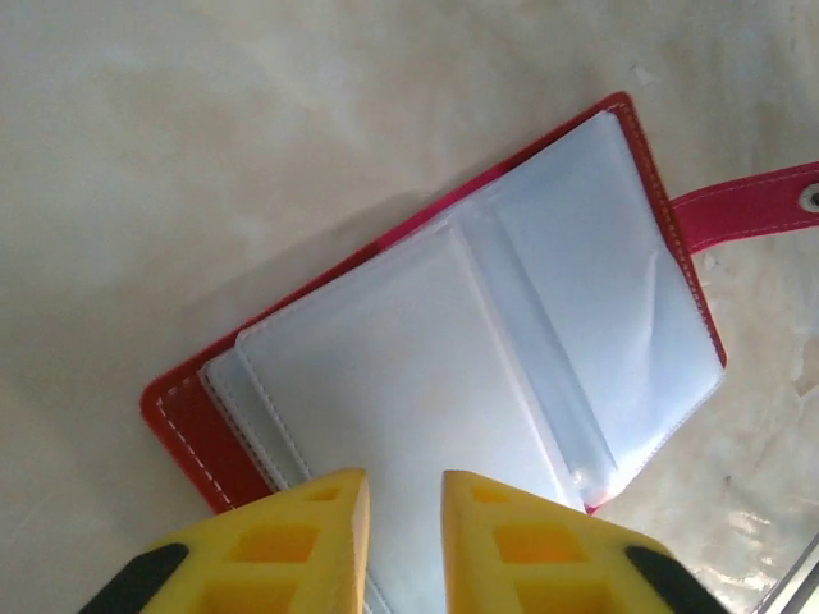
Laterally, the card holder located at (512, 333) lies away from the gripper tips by 3cm to the right.
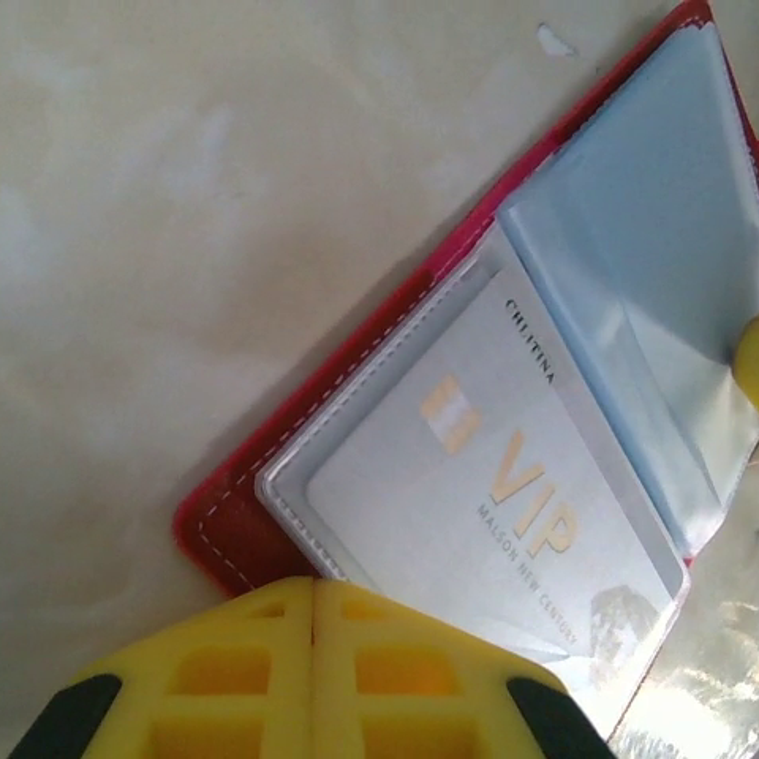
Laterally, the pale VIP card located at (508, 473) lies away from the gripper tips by 3cm to the right.
